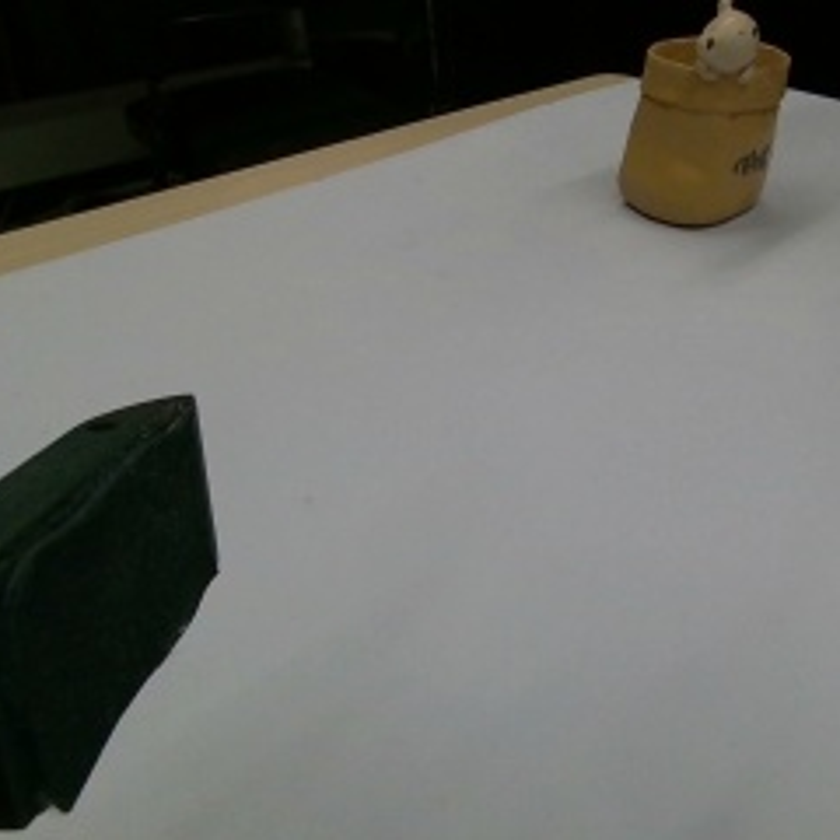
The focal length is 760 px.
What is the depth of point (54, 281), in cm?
34.7
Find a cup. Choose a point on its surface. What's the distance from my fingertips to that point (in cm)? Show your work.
Where the fingertips would meet: at (596, 434), depth: about 11.2 cm
Cup: at (705, 134), depth: about 37.4 cm
Ahead = object depth - fingertip depth = 37.4 - 11.2 = 26.2 cm
Right of the fingertips: about 7.7 cm
Down from the fingertips: about -14.3 cm
Total distance = sqrt(ahead^2 + right^2 + down^2) = sqrt(26.2^2 + 7.7^2 + (-14.3)^2) = 30.8 cm
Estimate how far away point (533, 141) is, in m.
0.51
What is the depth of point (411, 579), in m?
0.21
